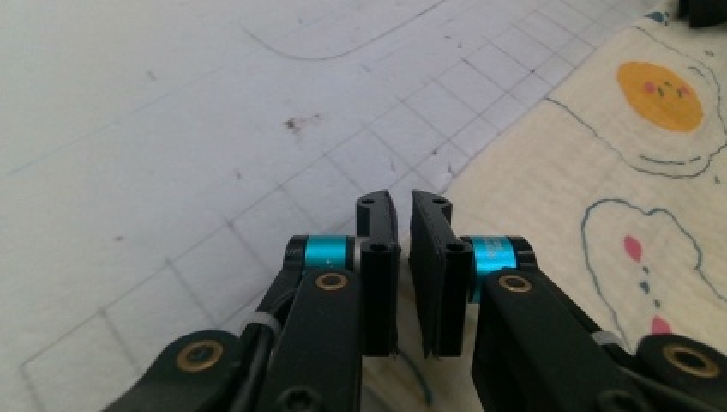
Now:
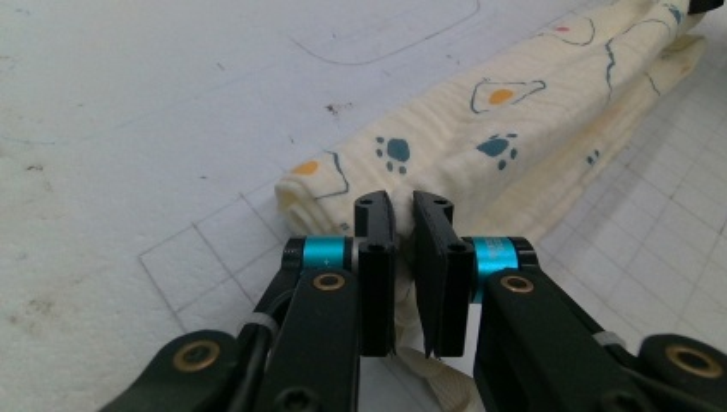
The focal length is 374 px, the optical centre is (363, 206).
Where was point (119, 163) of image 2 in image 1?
[7, 227]
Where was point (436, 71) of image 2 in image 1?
[431, 60]
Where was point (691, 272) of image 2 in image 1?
out of view
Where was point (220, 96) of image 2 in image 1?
[148, 119]
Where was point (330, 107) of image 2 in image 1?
[290, 122]
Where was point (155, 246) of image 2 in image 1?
[46, 347]
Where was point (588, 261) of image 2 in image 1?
[632, 324]
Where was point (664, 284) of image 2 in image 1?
out of view
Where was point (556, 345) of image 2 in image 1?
on the gripper
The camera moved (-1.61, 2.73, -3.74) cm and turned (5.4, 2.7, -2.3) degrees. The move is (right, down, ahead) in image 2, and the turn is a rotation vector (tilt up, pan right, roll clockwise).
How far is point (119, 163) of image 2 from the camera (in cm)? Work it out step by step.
Match in image 1: (7, 227)
Lens distortion: small
Corrected for the turn = (7, 227) rotated by (-5.4, -2.7, 2.3) degrees = (-33, 249)
Shift in x = -33 - 119 = -152 px
Pixels from centre = -33 - 363 = -396 px
Depth = (focal length × move right - pixels from centre × move ahead) / shift = (374 × (-1.61) - (-396) × (-3.74)) / (-152) = (-602.14 - 1481.04) / (-152) = -2083.18 / (-152) = 13.7 cm
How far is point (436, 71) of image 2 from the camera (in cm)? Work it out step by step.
Match in image 1: (431, 60)
Lens distortion: small
Corrected for the turn = (431, 60) rotated by (-5.4, -2.7, 2.3) degrees = (416, 103)
Shift in y = 103 - 71 = 32 px
Pixels from centre = 103 - 206 = -103 px
Depth = (focal length × move down - pixels from centre × move ahead) / shift = (374 × 2.73 - (-103) × (-3.74)) / 32 = (1021.02 - 385.22) / 32 = 635.8 / 32 = 19.9 cm
